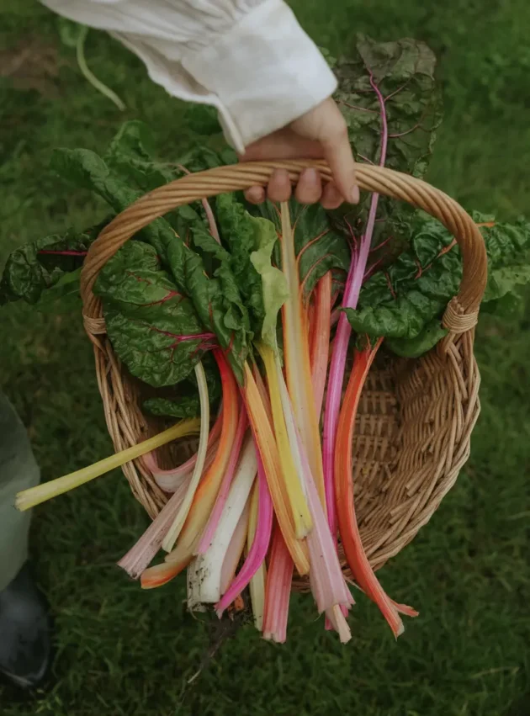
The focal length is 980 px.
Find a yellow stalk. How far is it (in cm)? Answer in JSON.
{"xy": [299, 358], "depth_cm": 81.7}
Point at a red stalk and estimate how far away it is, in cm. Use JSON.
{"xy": [347, 495], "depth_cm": 80.3}
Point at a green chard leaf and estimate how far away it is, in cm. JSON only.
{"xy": [175, 259], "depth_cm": 78.5}
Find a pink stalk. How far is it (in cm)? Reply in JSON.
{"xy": [346, 336], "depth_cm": 84.4}
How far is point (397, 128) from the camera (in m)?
0.849
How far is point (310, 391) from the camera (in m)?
0.816
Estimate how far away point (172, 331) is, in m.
0.779
